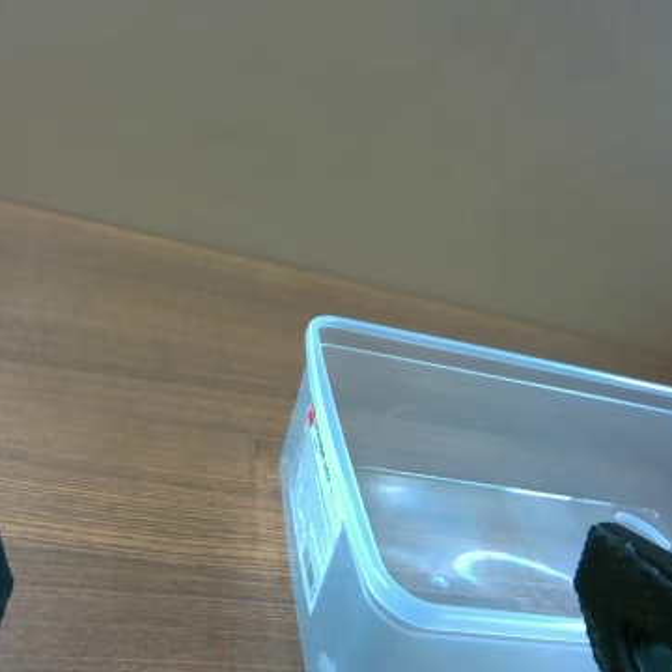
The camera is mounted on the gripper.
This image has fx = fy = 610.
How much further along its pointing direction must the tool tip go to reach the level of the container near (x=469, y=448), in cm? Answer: 24.9 centimetres
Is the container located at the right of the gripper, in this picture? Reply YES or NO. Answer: YES
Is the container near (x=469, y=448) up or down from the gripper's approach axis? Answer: down
